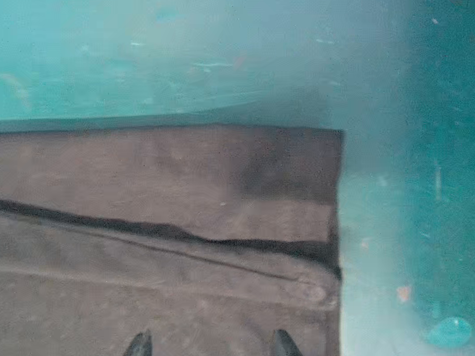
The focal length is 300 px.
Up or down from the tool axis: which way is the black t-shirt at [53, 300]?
down
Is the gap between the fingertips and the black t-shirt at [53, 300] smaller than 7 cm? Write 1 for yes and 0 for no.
0
